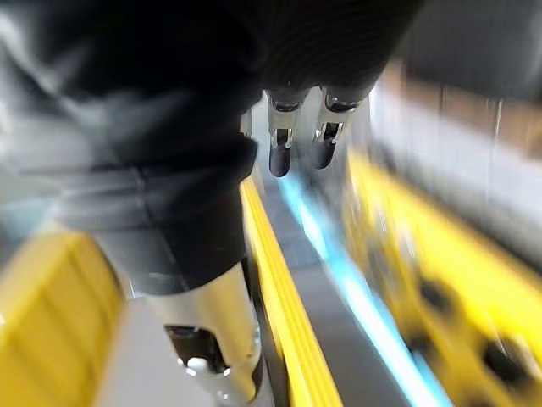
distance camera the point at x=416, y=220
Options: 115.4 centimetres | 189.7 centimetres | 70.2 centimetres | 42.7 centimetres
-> 70.2 centimetres
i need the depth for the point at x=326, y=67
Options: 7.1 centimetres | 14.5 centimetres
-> 7.1 centimetres
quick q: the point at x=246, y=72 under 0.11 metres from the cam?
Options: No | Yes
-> Yes
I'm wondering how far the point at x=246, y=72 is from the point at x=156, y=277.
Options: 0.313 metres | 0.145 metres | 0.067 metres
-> 0.067 metres
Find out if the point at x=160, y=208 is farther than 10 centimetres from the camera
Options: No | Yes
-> No
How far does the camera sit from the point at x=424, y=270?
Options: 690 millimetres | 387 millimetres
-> 690 millimetres
